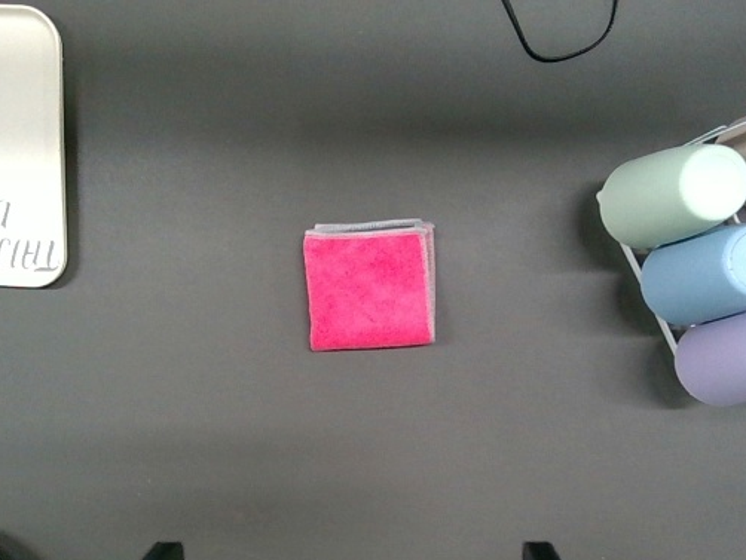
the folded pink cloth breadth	0.124 metres
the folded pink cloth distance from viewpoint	0.555 metres
